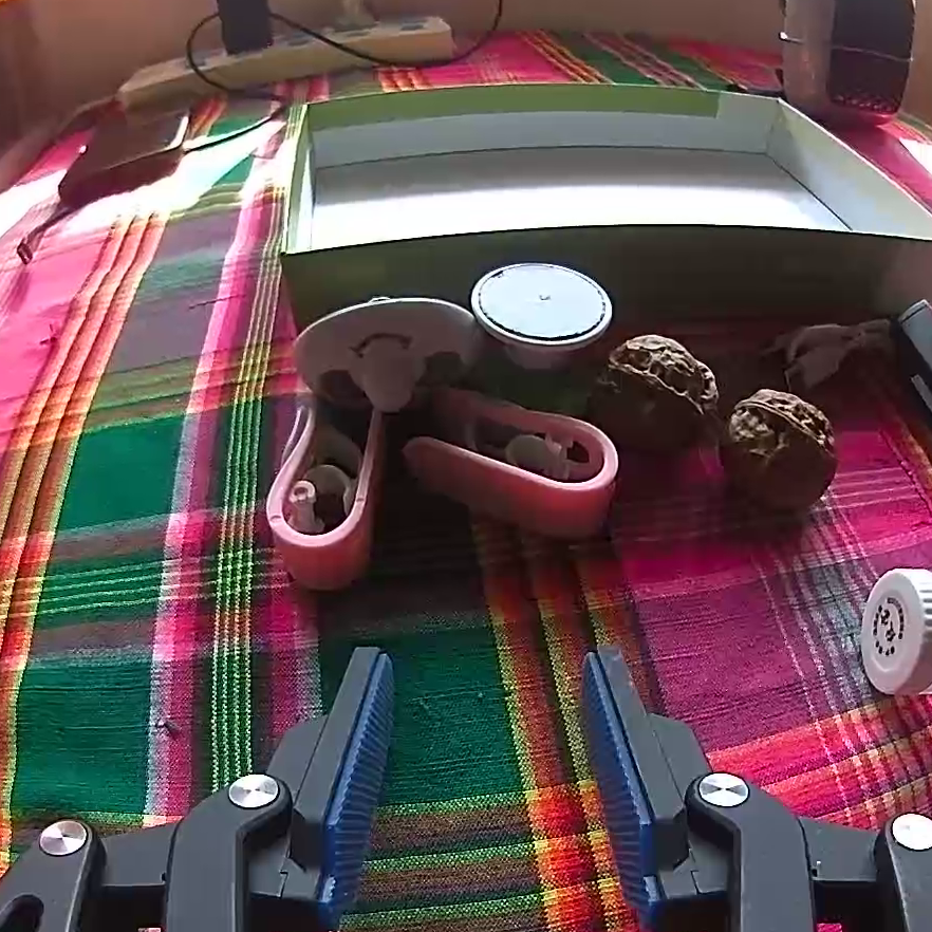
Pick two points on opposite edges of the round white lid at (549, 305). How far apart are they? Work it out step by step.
Real span ≈ 3.4 cm
Opposite edges: (471, 297), (611, 312)
Apparent span = √((611 − 471)² + (312 − 297)²) = 141 px
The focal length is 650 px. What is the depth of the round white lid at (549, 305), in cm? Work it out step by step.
Depth = focal length × real span ÷ apparent span = 650 × 3.4 ÷ 141 = 15.7 cm
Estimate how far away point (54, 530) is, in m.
0.149
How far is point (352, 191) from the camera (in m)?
0.251
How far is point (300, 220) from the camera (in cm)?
20.3
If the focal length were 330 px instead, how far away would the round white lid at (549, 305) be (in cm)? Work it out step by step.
Depth = focal length × real span ÷ apparent span = 330 × 3.4 ÷ 141 = 8.0 cm
